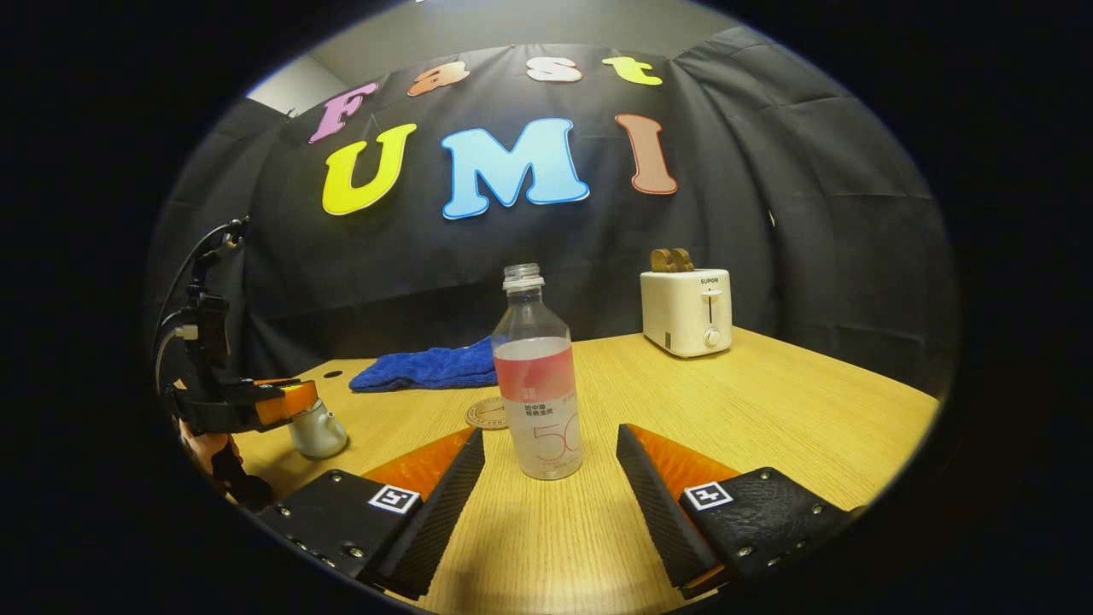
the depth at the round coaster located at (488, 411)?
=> around 13.0 in
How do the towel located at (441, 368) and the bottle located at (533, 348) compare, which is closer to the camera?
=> the bottle
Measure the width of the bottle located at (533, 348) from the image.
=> around 2.0 in
